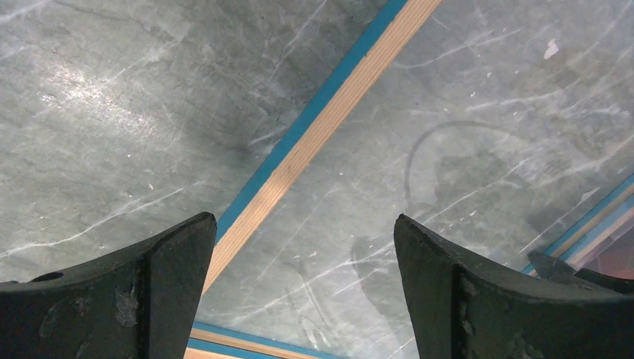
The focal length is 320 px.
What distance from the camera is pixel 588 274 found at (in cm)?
31.7

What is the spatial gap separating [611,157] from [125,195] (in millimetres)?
400

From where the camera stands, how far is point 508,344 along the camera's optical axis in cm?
6.2

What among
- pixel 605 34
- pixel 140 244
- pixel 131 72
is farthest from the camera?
pixel 605 34

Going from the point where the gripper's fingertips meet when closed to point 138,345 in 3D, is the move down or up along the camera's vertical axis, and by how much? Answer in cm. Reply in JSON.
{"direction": "down", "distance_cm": 2.7}

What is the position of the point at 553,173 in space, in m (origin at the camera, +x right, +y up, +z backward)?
(0.212, 0.007, -0.285)

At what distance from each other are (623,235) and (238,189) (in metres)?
0.417

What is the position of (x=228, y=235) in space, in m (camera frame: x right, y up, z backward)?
(-0.057, -0.035, -0.209)

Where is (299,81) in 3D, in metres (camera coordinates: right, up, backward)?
(-0.009, 0.057, -0.183)

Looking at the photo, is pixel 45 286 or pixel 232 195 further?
pixel 232 195

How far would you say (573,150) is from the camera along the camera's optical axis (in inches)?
10.87

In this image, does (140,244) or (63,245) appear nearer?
(140,244)

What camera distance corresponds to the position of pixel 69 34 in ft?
0.473

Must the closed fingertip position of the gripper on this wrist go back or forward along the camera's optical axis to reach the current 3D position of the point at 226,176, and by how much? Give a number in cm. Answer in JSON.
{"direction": "forward", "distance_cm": 5.1}

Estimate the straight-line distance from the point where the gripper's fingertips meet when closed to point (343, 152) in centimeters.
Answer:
7.8

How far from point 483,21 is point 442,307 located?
18.1 cm

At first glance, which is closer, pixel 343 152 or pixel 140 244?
pixel 140 244

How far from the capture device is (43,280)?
7.7cm

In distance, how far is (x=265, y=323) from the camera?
0.915ft

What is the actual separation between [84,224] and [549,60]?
322 mm

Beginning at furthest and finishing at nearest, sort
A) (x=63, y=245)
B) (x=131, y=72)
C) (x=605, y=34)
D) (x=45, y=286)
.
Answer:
(x=605, y=34), (x=63, y=245), (x=131, y=72), (x=45, y=286)

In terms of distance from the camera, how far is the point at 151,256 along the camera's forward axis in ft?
0.303

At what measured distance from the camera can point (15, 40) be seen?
0.140 meters

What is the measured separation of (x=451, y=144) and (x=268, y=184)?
0.448ft

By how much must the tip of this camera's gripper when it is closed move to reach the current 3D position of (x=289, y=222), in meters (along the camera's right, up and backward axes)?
(-0.013, -0.012, -0.082)

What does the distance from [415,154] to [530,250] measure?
0.685 feet

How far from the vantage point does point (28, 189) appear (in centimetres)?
17.3
